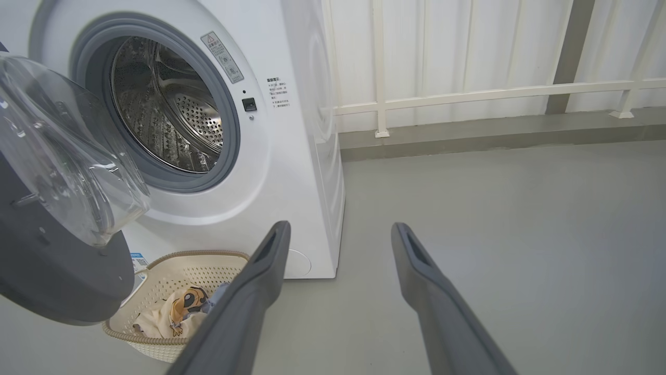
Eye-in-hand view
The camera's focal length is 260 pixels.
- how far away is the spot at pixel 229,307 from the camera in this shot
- 6.8 cm.
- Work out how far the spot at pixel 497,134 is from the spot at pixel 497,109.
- 20.6 cm.
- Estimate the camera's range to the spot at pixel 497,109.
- 127.3 cm.
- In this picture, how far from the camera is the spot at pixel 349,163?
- 126.8 cm.
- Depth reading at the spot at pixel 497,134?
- 115.3 cm.
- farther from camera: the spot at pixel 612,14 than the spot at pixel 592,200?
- Yep.
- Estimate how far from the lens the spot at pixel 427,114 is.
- 133.1 cm.
